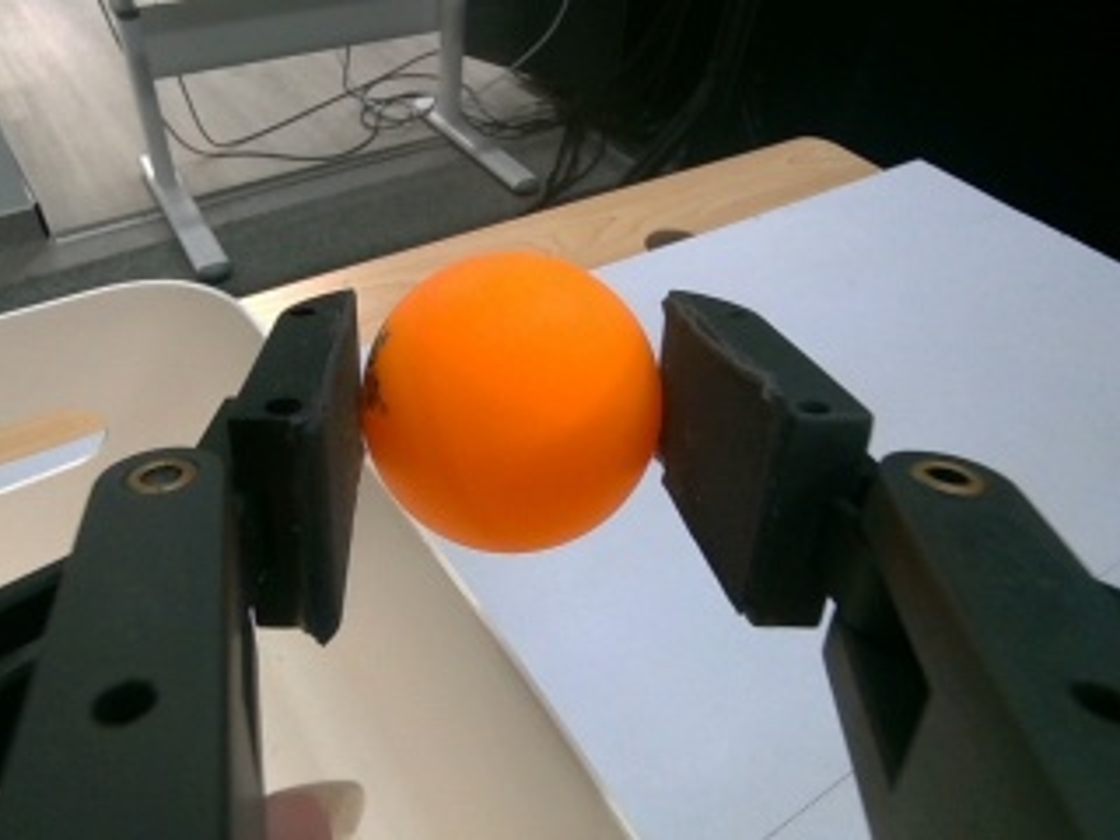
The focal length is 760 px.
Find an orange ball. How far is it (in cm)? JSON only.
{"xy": [509, 372], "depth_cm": 10.5}
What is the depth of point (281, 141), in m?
2.036
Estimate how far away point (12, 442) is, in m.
0.365
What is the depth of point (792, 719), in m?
0.292
